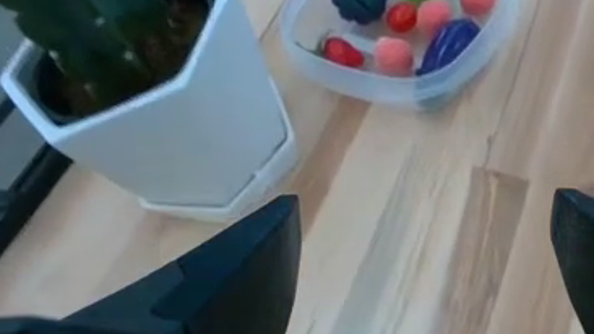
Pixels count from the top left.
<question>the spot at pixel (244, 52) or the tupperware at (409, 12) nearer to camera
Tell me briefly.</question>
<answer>Going with the spot at pixel (244, 52).</answer>
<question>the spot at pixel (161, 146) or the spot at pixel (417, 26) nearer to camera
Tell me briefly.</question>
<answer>Going with the spot at pixel (161, 146).</answer>
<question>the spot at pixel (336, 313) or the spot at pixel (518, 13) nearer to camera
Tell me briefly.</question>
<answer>Going with the spot at pixel (336, 313).</answer>
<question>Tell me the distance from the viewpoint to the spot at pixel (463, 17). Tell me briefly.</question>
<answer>Around 0.414 metres.</answer>
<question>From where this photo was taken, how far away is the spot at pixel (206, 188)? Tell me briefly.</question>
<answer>Depth: 0.360 metres.</answer>
